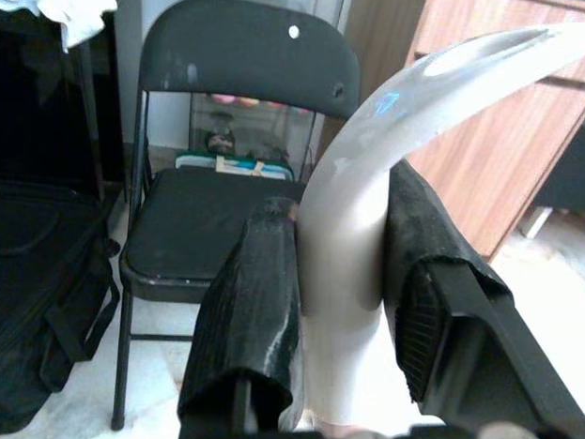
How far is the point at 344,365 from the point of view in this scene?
87mm

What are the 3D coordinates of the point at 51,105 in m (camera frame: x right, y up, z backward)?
(-0.555, 0.263, -0.868)

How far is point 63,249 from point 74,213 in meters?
0.100

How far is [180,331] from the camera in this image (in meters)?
0.896

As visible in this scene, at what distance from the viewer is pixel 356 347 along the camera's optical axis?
0.085m

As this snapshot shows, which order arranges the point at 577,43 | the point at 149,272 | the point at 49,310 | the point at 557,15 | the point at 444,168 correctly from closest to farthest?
the point at 577,43, the point at 149,272, the point at 49,310, the point at 557,15, the point at 444,168

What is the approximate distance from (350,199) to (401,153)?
0.012 metres

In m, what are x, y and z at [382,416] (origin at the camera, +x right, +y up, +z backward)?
(0.023, -0.051, -0.099)

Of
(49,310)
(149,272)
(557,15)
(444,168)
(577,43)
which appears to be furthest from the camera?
(444,168)

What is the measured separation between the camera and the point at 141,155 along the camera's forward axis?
72.2 cm

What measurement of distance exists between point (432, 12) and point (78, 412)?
1.073m

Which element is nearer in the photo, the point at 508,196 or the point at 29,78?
the point at 29,78

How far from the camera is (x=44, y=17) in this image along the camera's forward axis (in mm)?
672

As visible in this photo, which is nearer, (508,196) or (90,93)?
(90,93)

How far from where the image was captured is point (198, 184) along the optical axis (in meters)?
0.760

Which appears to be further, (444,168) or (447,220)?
(444,168)

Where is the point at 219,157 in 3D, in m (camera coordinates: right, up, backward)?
(-0.219, 0.187, -1.132)

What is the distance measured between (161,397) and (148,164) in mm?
476

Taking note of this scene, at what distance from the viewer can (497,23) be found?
82.3cm

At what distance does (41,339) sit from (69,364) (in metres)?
0.110

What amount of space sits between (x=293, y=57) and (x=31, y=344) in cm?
70.9

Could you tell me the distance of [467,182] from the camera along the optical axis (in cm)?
111.9

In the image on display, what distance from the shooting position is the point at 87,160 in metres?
0.926
